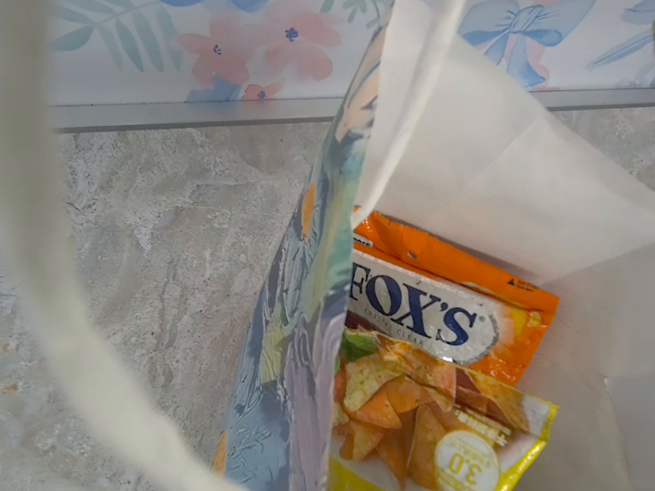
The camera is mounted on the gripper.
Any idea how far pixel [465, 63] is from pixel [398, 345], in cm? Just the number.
9.2
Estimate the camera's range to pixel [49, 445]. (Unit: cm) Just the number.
29.0
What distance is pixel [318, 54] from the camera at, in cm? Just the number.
42.8
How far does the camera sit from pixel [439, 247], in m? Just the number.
0.204
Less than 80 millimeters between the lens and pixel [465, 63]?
no
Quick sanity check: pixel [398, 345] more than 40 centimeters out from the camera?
no
